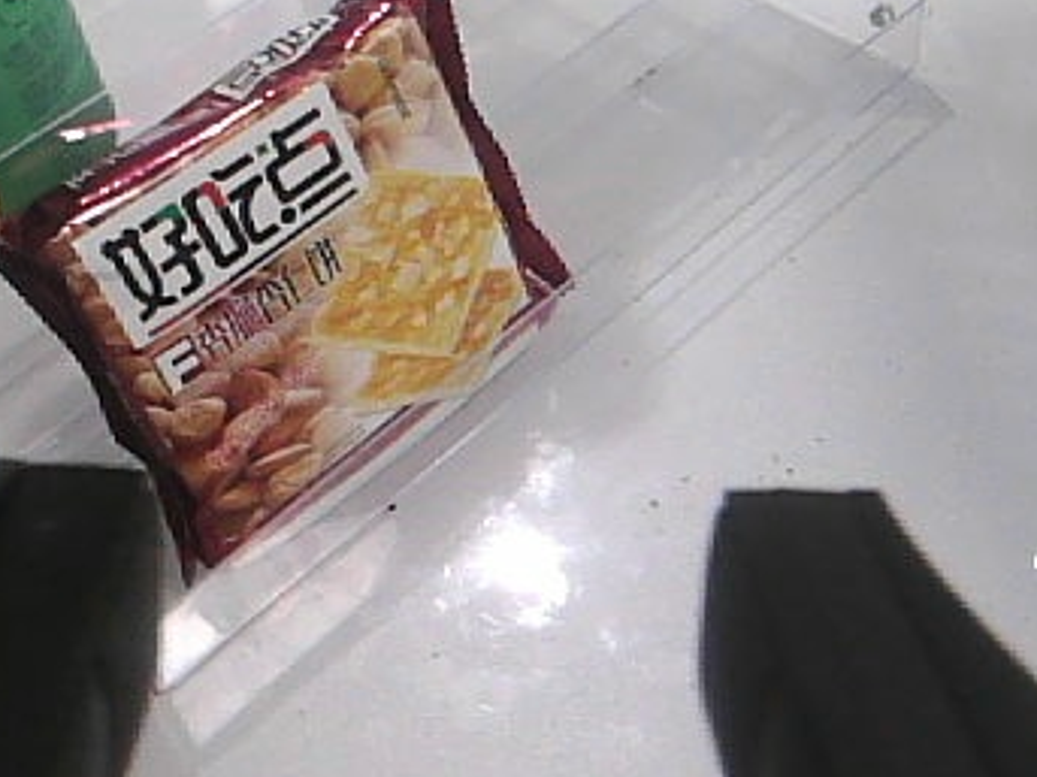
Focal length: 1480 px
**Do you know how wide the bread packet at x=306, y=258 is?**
around 13.6 centimetres

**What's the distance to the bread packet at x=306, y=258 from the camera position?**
around 40.5 centimetres

